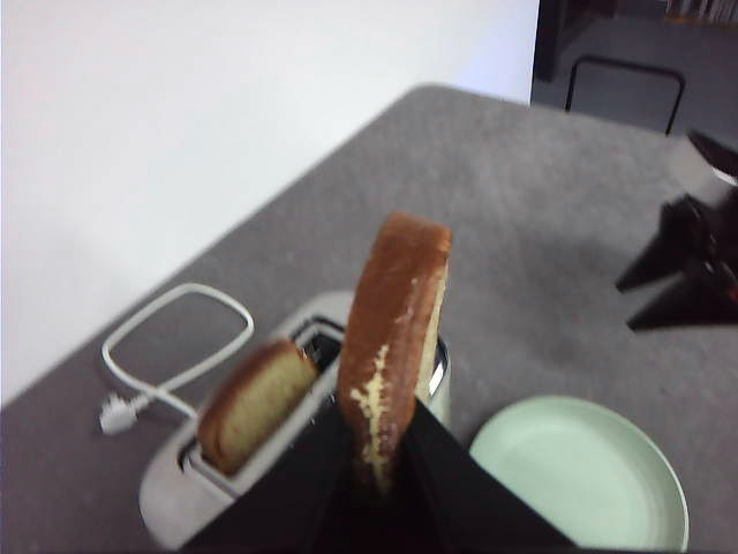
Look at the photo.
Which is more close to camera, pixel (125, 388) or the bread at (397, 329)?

Closer: the bread at (397, 329)

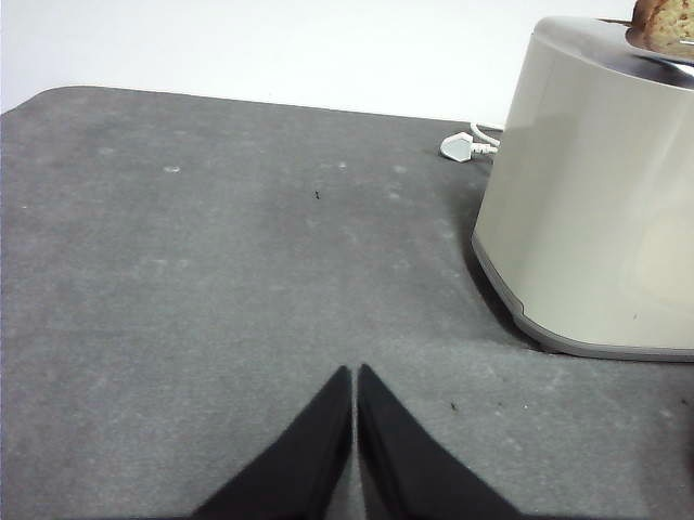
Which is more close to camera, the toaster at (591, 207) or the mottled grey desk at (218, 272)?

Closer: the toaster

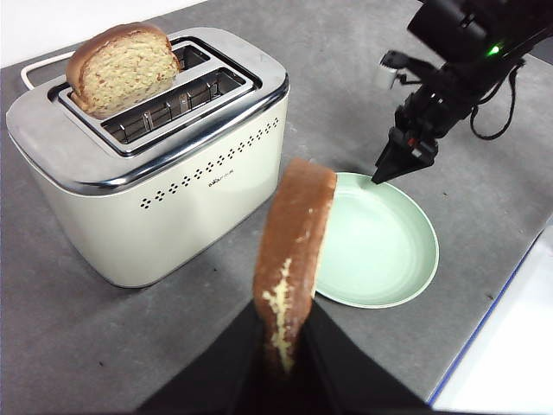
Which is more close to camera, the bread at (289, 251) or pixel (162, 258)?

Closer: the bread at (289, 251)

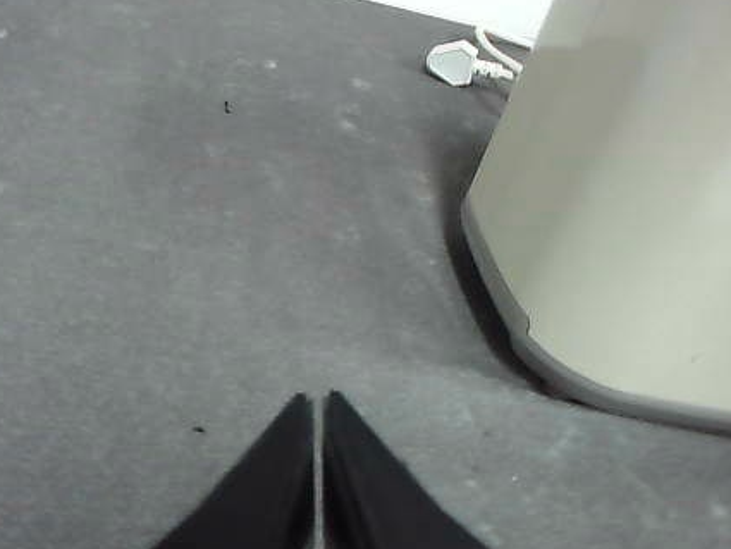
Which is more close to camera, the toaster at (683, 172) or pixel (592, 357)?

Closer: the toaster at (683, 172)

